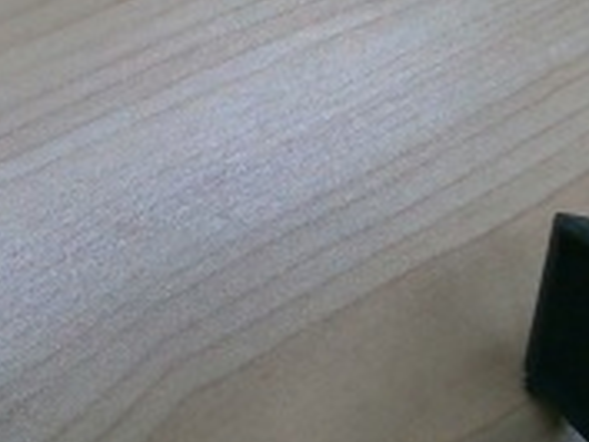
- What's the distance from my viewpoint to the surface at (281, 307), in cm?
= 10.5
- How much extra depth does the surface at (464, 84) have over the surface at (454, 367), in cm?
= 2.3
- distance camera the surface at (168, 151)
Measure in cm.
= 11.2
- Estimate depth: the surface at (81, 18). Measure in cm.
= 12.1
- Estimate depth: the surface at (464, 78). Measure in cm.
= 13.0
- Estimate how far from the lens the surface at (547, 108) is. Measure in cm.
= 13.0
